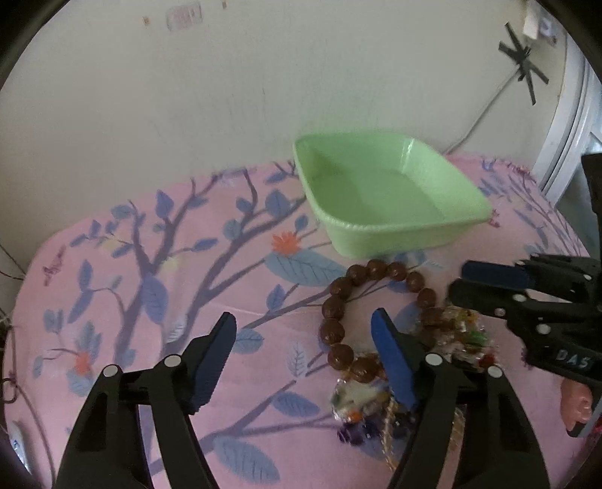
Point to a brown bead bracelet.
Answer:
(341, 297)

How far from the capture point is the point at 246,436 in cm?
10.8

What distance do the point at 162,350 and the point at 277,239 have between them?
5.42 inches

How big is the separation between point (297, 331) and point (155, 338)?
11.2 centimetres

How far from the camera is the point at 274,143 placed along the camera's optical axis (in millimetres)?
256

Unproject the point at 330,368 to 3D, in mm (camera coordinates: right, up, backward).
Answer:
(19, -74, -138)

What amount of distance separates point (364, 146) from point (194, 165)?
0.710ft

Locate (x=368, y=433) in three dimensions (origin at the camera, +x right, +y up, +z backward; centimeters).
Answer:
(4.0, -10.8, -10.5)

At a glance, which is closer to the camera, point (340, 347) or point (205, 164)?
point (340, 347)

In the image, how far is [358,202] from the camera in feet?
0.783

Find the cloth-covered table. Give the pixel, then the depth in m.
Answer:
(113, 301), 0.164 m

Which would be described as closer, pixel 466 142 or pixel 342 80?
pixel 342 80

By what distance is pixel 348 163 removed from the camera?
27.4cm

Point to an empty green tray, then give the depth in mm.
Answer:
(391, 233), 152 mm

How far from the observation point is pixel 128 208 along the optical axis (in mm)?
246

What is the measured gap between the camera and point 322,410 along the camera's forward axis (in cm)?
12.0

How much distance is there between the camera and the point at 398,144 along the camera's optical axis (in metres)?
0.261

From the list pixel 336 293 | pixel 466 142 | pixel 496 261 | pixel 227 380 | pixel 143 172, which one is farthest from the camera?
pixel 466 142

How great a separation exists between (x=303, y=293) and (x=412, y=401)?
12.1 cm

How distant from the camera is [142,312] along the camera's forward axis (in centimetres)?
16.0
